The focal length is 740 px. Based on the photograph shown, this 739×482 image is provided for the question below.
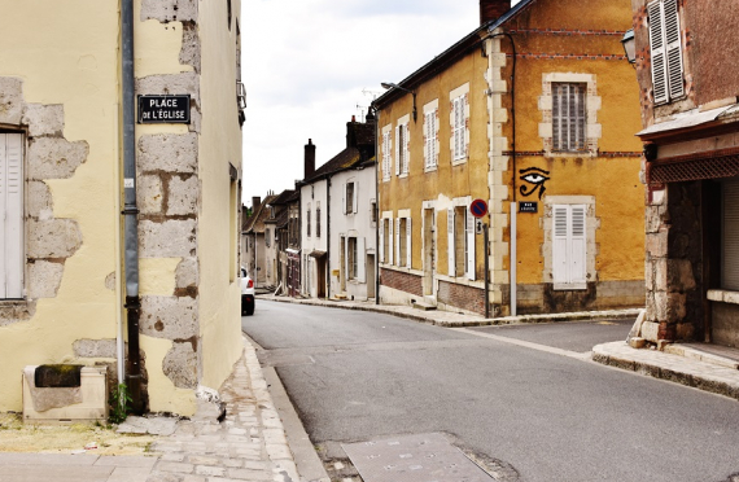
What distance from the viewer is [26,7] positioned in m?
5.52

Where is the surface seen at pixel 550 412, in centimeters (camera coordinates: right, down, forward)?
(166, 158, 689)

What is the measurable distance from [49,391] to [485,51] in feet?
43.9

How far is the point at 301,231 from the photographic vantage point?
39910 mm

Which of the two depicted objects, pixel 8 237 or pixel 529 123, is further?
pixel 529 123

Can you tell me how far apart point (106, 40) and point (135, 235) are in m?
1.51

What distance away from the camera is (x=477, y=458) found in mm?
5479

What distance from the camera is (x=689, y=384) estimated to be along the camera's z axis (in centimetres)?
849

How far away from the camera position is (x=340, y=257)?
32079mm

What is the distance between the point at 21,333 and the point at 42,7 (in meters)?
2.50

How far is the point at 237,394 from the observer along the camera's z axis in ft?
23.8

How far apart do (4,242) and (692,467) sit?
5329mm

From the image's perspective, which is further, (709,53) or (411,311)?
(411,311)

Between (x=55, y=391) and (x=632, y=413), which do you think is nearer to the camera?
(x=55, y=391)

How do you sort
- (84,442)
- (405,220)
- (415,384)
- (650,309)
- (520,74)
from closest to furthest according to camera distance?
1. (84,442)
2. (415,384)
3. (650,309)
4. (520,74)
5. (405,220)

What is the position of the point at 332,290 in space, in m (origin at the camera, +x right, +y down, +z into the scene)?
(-1.70, 2.28, 33.58)

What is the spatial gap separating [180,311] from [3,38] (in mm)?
2488

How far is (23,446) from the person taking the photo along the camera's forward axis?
485cm

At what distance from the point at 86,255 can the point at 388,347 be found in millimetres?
6700

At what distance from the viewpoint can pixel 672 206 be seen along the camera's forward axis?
10.3 m

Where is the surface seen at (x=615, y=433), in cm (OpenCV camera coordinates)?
(202, 158, 616)

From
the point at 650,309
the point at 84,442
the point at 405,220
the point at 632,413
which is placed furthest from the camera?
the point at 405,220

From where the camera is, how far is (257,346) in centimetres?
1209
